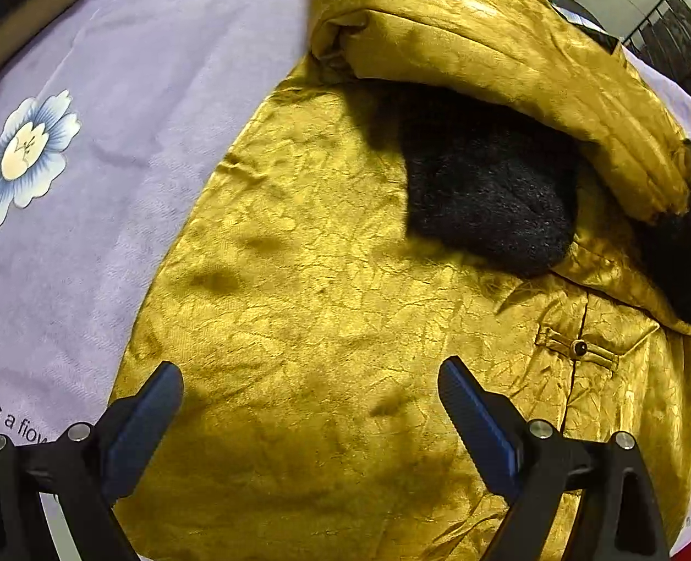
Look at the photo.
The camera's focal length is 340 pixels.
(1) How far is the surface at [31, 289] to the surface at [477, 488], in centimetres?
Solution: 30.4 centimetres
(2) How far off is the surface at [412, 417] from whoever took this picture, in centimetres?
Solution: 16.1 centimetres
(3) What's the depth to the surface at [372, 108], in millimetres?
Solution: 187 millimetres
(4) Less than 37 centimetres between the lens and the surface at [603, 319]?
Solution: Yep
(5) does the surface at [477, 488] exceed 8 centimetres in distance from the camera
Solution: Yep
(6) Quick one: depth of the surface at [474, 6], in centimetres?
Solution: 12.7 centimetres
